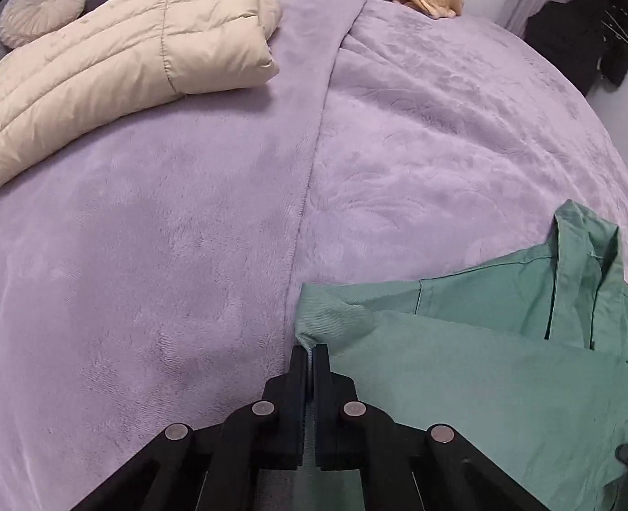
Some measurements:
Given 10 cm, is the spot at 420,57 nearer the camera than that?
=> no
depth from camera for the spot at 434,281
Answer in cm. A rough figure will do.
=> 14 cm
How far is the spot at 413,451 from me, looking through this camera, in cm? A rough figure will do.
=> 6 cm
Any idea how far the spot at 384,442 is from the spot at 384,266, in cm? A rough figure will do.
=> 10 cm
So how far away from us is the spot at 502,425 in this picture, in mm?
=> 98 mm
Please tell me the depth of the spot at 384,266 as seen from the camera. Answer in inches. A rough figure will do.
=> 6 in
